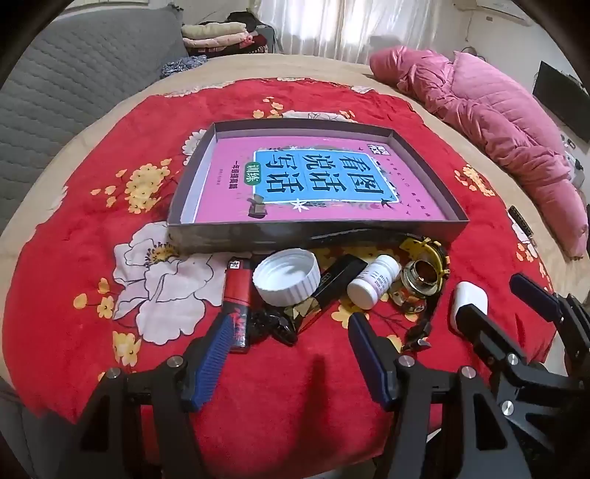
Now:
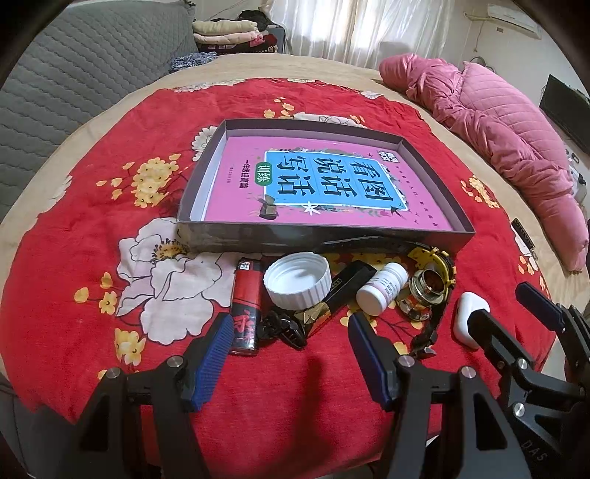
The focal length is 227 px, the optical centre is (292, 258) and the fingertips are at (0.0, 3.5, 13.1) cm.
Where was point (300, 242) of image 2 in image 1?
[289, 238]
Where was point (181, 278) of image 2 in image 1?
[174, 279]
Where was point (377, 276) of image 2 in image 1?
[368, 269]
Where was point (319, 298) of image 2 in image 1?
[307, 293]
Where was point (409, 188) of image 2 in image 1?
[400, 179]
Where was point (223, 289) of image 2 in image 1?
[215, 289]
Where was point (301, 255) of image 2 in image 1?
[290, 252]
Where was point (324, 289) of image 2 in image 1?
[312, 284]
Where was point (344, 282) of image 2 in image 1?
[333, 276]
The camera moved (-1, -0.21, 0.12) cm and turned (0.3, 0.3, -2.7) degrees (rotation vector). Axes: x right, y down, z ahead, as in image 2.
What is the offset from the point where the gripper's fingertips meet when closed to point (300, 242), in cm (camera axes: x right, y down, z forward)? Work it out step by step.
In image 1: (289, 238)
Lens distortion: too large to triangulate
Depth by eye ≈ 18.7 cm
Right of the camera = (x - centre x) × depth / focal length = (300 - 292) × 18.7 / 227 = 0.7 cm
Down from the camera = (y - centre y) × depth / focal length = (242 - 258) × 18.7 / 227 = -1.3 cm
From the fingertips = (right, down, depth) - fingertips = (0.7, -1.3, 18.7) - (0.0, 3.5, 13.1) = (0.7, -4.8, 5.6) cm
Between the fingers? no
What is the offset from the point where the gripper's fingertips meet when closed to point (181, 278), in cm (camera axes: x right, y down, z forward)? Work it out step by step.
In image 1: (174, 279)
Lens distortion: too large to triangulate
Depth by eye ≈ 17.1 cm
Right of the camera ≈ -9.2 cm
Down from the camera ≈ 1.6 cm
From the fingertips = (right, down, depth) - fingertips = (-9.2, 1.6, 17.1) - (0.0, 3.5, 13.1) = (-9.2, -1.9, 4.0) cm
Between the fingers? no
